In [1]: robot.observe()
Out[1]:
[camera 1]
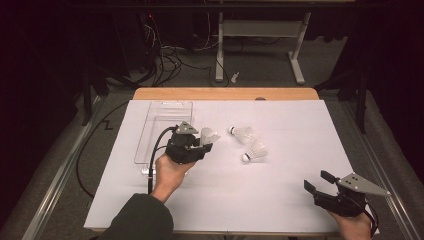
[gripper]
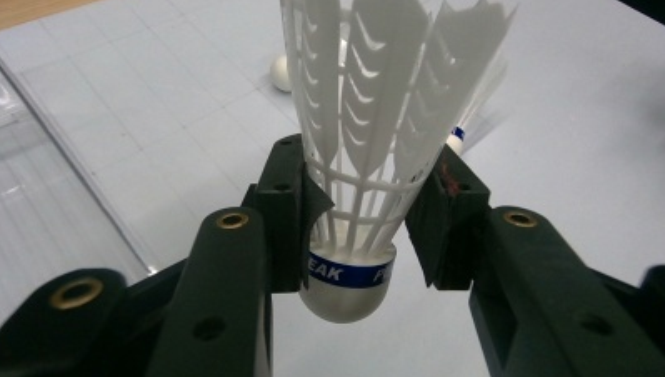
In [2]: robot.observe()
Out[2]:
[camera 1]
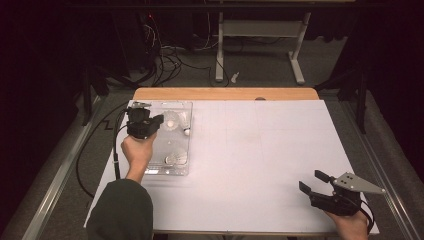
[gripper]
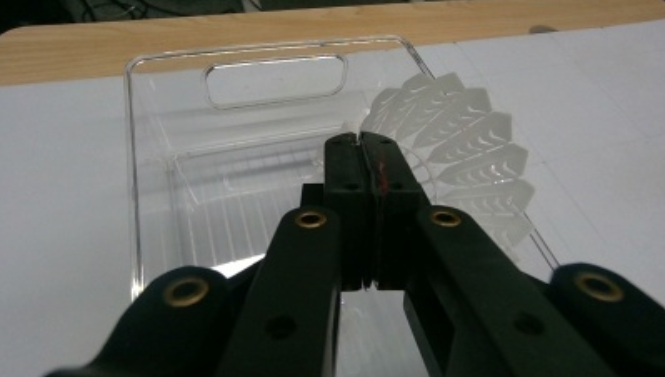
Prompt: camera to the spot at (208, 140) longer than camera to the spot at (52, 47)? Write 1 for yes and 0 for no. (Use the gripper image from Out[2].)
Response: 0

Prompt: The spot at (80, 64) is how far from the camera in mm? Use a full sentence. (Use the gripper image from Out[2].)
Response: Measured from the camera, the spot at (80, 64) is 301 millimeters away.

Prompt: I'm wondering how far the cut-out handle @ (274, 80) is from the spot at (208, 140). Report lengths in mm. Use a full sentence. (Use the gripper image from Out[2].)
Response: A straight line from the spot at (208, 140) to the cut-out handle @ (274, 80) would be 78 millimeters long.

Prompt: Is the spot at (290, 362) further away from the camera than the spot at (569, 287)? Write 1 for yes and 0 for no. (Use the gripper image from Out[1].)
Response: 1

